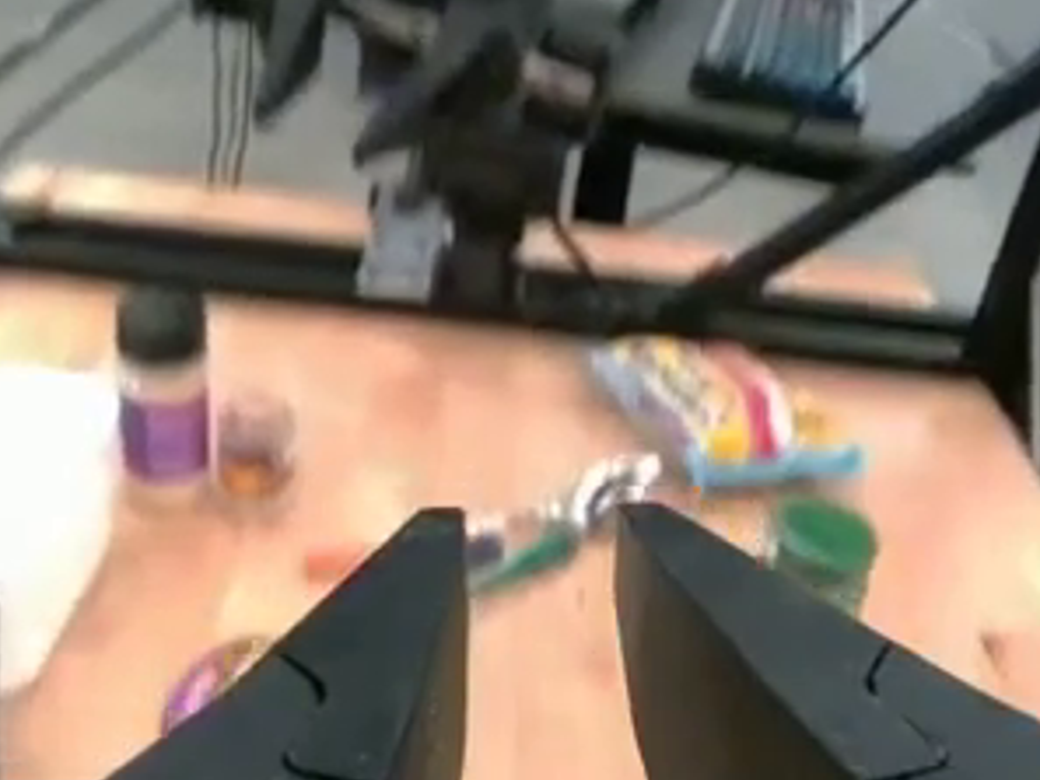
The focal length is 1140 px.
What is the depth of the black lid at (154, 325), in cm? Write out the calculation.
Actual span ≈ 4.1 cm
Endpoints: (117, 325), (204, 325)
Apparent span = 204 - 117 = 87 px
Distance from the camera = focal length · actual span / apparent span = 1140 · 4.1 / 87 = 53.7 cm
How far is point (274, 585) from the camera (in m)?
0.556
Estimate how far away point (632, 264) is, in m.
0.859
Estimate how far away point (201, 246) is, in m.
0.818
